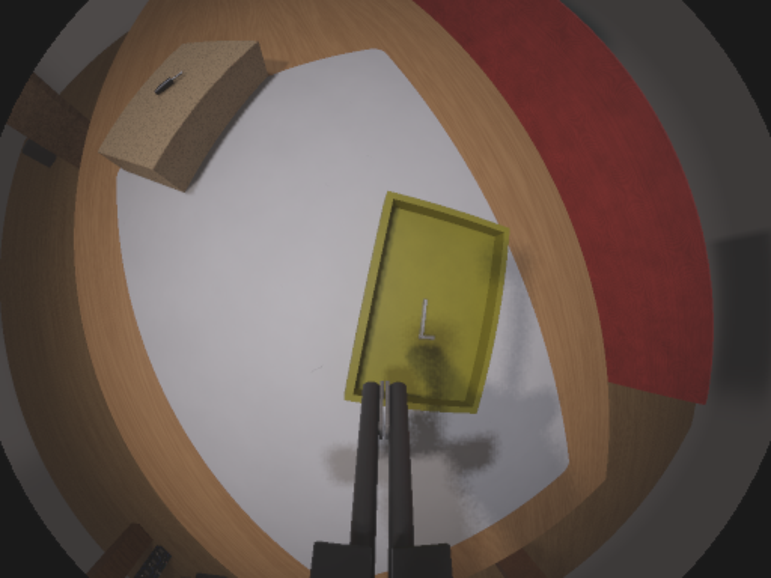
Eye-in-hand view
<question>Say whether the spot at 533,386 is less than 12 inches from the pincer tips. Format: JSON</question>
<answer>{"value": true}</answer>
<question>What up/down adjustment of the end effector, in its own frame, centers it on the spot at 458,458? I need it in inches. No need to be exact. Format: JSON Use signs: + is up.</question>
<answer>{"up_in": -6}</answer>
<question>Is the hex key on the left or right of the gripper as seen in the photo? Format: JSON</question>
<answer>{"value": "right"}</answer>
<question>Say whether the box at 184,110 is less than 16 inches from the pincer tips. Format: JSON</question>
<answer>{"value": true}</answer>
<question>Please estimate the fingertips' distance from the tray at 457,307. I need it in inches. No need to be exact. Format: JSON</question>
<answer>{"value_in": 5}</answer>
